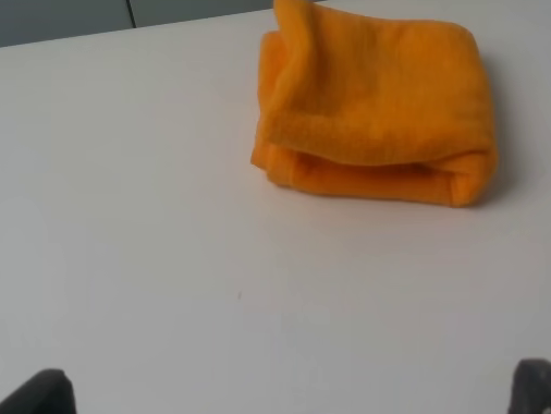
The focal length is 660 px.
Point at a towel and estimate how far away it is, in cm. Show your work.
Position in the image: (377, 105)
Opposite edges: (258, 90), (492, 111)
Size in pixels = sqrt((492 - 258)**2 + (111 - 90)**2) = 235 px
Physical size ~ 17.8 cm
Depth = focal length * physical size / size in pixels = 660 * 17.8 / 235 = 50.0 cm
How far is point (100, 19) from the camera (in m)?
0.786
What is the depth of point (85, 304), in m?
0.468
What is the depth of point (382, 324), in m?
0.444
